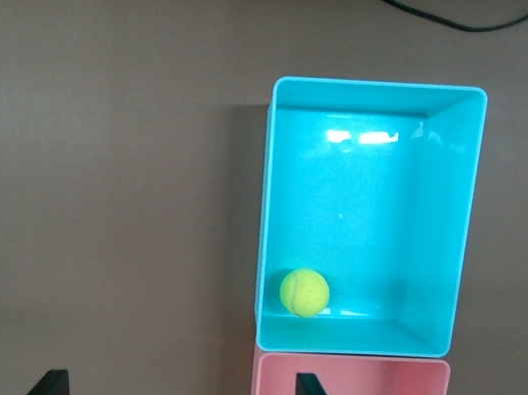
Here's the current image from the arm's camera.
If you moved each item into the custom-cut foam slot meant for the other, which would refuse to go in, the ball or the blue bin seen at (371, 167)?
the blue bin

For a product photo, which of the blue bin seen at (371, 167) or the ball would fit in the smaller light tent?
the ball

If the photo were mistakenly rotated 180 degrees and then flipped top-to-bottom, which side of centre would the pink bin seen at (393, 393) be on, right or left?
left

